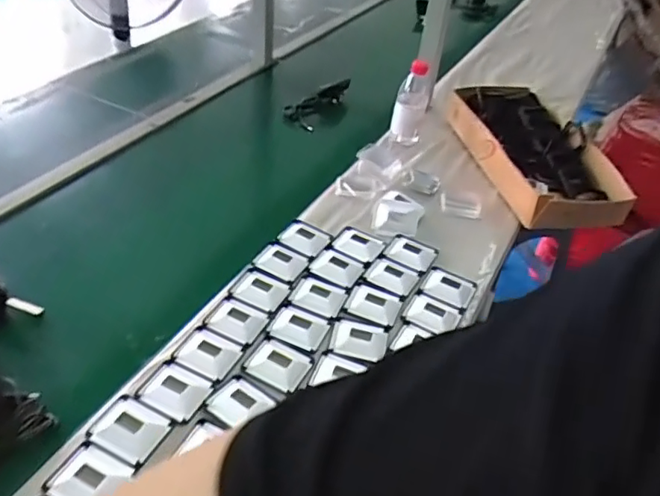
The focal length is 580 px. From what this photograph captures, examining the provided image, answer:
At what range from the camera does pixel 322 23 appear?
185.3 centimetres

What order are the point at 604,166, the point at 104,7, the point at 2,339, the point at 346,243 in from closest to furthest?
1. the point at 2,339
2. the point at 346,243
3. the point at 604,166
4. the point at 104,7

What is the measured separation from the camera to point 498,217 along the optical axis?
1.09 meters

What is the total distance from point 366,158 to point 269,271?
360mm

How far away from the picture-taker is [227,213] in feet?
4.59

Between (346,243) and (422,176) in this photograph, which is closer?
(346,243)

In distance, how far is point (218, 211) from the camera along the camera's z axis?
1390 millimetres

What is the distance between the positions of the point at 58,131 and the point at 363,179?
29.24 inches

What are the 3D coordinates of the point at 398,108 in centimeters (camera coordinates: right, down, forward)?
(14.4, -29.3, 122.0)

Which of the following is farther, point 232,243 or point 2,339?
point 232,243

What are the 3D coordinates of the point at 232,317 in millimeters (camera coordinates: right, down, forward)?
(-139, 99, 825)

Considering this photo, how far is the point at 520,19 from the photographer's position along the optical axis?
219.1 centimetres

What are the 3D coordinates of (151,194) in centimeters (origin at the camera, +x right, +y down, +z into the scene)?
(-41.1, -12.3, 133.8)

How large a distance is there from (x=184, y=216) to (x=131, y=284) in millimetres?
207

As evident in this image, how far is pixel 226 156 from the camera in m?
1.34

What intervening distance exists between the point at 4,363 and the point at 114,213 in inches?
22.26

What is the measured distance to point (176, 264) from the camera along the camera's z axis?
1.40 m

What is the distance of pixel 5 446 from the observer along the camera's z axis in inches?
25.97

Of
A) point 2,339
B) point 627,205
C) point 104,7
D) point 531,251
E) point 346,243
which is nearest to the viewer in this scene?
point 2,339

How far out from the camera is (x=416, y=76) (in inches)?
46.49

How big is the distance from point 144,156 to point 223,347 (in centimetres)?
66.0

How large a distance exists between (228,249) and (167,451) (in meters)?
0.79

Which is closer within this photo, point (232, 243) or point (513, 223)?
point (513, 223)
